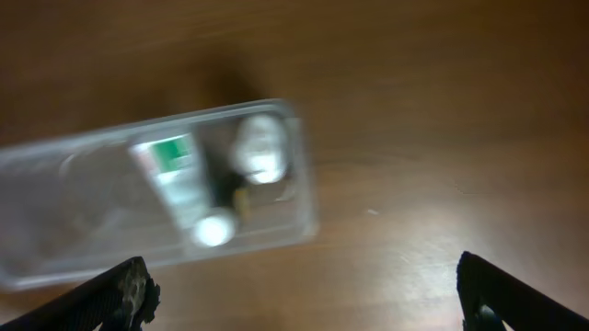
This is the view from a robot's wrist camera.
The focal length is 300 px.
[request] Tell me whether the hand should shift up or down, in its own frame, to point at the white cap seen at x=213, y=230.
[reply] down
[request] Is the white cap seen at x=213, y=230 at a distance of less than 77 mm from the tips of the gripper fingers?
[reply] no
